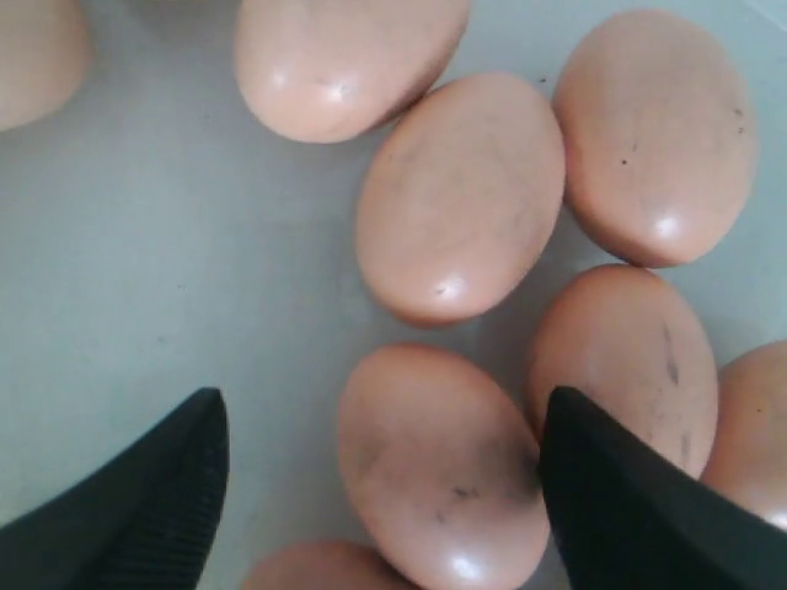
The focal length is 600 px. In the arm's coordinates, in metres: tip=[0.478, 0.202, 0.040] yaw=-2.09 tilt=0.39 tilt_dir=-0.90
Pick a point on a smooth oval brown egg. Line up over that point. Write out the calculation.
Smooth oval brown egg: at (619, 337)
Spot straight below the gripper: (388, 430)
Error right in the image ≈ 0.049 m
Error up in the image ≈ 0.019 m
Image right, in the arm's axes = (cos(yaw), sin(yaw)) = (cos(-2.09), sin(-2.09)) = (-0.496, -0.868)
Image up, in the arm's axes = (-sin(yaw), cos(yaw)) = (0.868, -0.496)
Move = error right × image right + error up × image up = 0.049 × (-0.496, -0.868) + 0.019 × (0.868, -0.496) = (-0.008, -0.052) m
New position = tip + move = (0.478, 0.202) + (-0.008, -0.052) = (0.470, 0.150) m
Distance to move = √((-0.008)² + (-0.052)²) = 0.053 m
Lined up before moving (within 0.02 m)? 0.053 ≥ 0.02, so no
